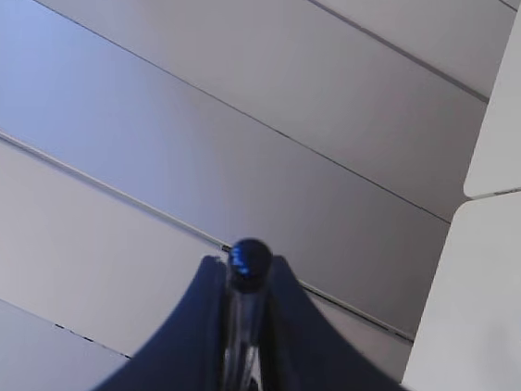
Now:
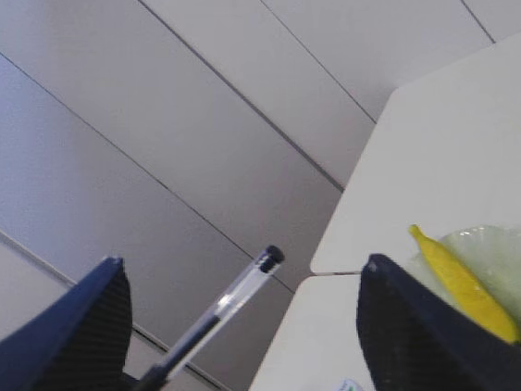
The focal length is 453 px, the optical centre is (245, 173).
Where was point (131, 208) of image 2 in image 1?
[258, 164]
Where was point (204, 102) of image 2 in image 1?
[310, 40]
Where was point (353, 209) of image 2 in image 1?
[508, 116]
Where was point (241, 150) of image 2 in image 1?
[360, 82]
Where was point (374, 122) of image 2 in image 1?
[514, 11]
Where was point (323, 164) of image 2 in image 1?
[459, 75]
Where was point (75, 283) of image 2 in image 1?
[222, 244]
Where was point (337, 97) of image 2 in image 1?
out of view
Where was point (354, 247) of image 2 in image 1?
[517, 159]
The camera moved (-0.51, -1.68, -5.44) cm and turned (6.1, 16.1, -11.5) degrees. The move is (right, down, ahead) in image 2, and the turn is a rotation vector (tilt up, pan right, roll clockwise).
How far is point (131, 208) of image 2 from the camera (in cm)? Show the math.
Match in image 1: (258, 164)
Lens distortion: small
Without the rotation = (258, 164) rotated by (-6.1, -16.1, 11.5) degrees = (125, 203)
Parallax in x = 125 - 131 = -6 px, too small to triangulate
Depth by eye ~ 143.1 cm
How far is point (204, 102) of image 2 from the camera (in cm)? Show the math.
Match in image 1: (310, 40)
Lens distortion: small
Without the rotation = (310, 40) rotated by (-6.1, -16.1, 11.5) degrees = (202, 94)
Parallax in y = 94 - 102 = -8 px, too small to triangulate
Depth by eye ~ 162.1 cm
